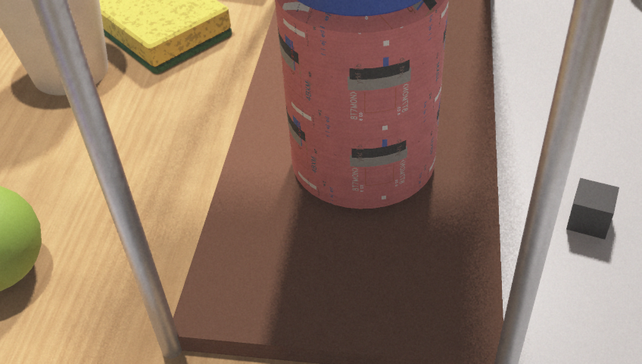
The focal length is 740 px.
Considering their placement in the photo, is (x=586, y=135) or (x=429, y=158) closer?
(x=429, y=158)

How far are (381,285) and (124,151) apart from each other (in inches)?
7.96

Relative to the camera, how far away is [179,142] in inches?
19.09

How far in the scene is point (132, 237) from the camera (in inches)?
12.02

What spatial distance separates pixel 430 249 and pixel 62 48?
226 mm

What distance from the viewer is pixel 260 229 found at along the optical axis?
0.411m

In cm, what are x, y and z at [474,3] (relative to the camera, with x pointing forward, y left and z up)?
(56.2, -11.6, 13.5)

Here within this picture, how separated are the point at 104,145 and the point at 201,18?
0.292 meters

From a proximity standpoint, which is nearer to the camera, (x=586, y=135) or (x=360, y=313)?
(x=360, y=313)

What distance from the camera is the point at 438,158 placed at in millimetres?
444

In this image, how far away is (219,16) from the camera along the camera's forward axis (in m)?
0.550

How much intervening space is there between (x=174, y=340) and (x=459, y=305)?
0.142 meters

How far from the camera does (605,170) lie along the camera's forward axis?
0.450 meters

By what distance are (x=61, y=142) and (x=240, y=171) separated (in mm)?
133

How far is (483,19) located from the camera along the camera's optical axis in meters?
0.546

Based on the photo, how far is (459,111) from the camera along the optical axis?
47.4 cm

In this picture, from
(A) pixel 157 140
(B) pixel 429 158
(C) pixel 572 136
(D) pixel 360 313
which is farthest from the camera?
(A) pixel 157 140

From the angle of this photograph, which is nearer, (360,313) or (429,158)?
(360,313)

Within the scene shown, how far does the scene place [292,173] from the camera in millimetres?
442

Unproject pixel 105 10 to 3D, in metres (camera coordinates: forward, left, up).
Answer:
(0.557, 0.162, 0.129)

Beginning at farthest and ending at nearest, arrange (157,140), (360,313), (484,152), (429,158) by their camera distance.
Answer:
(157,140)
(484,152)
(429,158)
(360,313)

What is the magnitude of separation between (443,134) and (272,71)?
0.430 feet

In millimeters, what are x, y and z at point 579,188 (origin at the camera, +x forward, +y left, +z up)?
(411, -144, -4)
